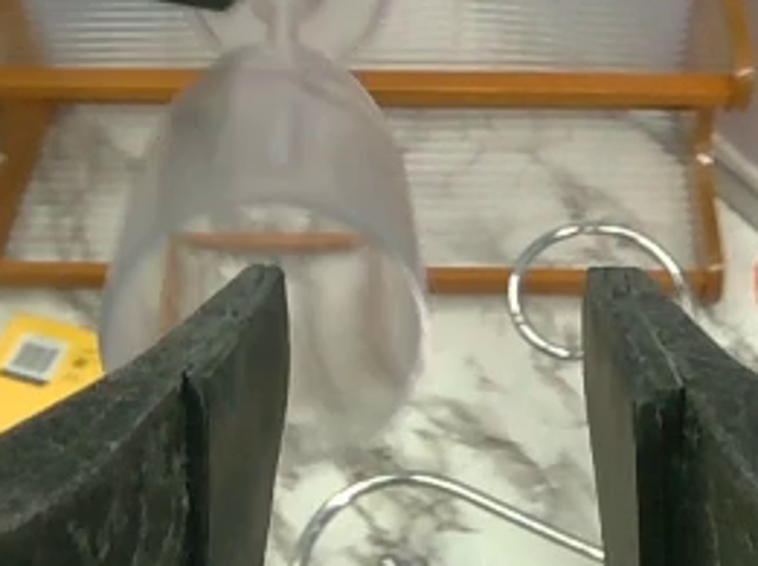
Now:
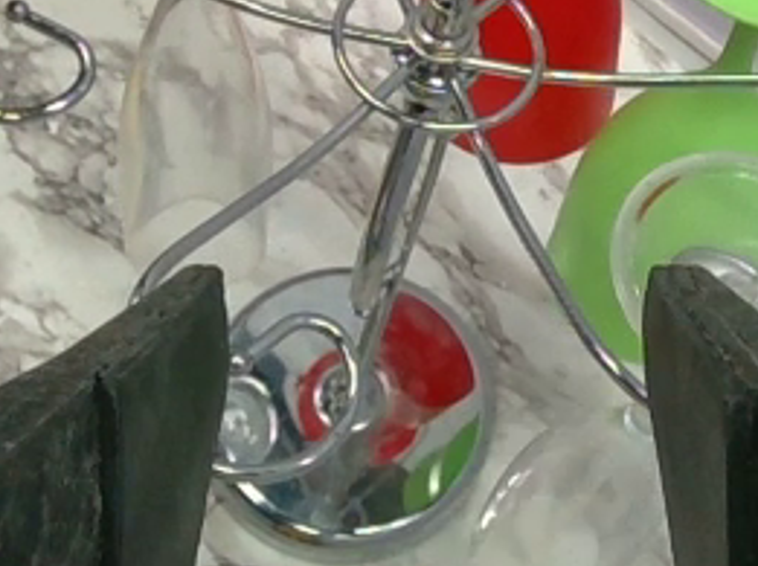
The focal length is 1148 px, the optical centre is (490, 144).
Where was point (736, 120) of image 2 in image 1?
out of view
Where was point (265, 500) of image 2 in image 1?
out of view
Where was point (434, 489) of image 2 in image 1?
out of view
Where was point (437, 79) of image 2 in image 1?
out of view
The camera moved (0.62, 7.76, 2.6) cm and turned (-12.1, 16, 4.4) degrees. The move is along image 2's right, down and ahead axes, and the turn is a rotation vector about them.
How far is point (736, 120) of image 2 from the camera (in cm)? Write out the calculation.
Same point in image 1: out of view, so can't triangulate
Depth by eye ≈ 36.4 cm
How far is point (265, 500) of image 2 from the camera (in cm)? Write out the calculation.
Same point in image 1: out of view, so can't triangulate
Depth by eye ≈ 53.1 cm
